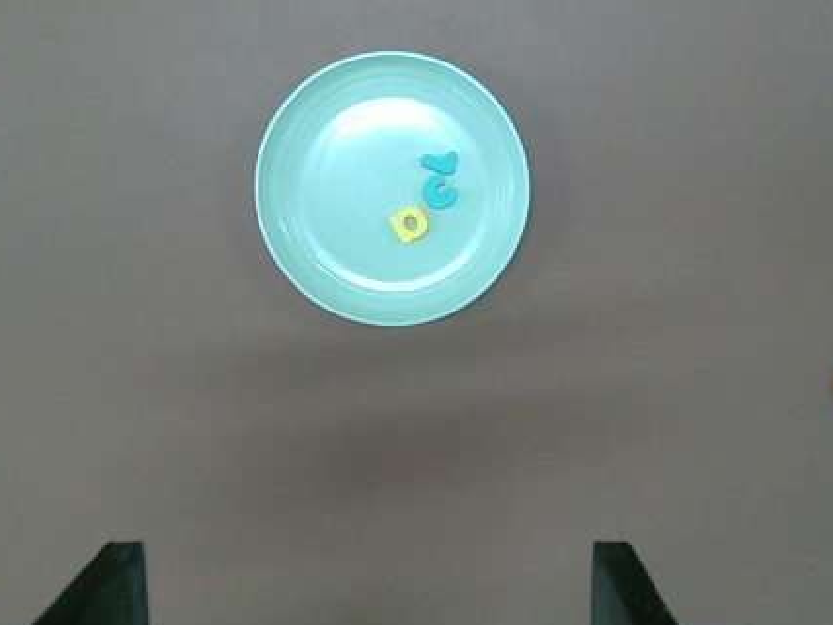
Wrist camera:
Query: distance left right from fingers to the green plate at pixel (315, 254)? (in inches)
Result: left: 2.7in
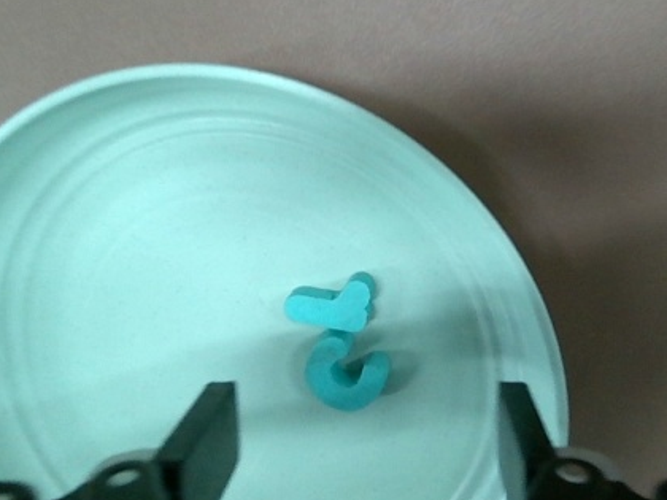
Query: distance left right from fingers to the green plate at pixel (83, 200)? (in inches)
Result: left: 3.4in
